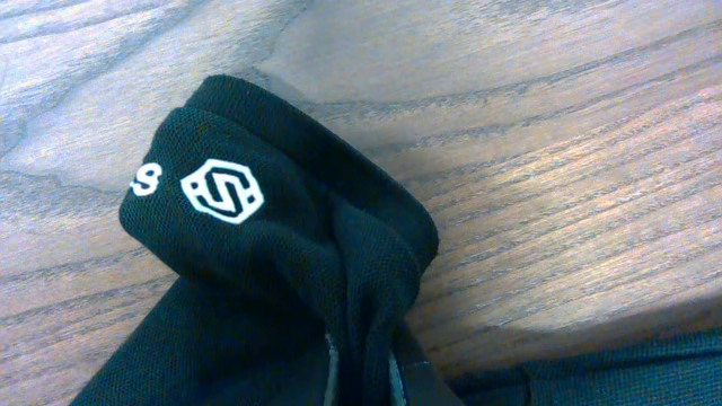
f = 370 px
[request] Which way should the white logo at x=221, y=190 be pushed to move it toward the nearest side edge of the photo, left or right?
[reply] Left
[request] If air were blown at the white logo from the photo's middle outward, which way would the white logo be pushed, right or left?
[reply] Left
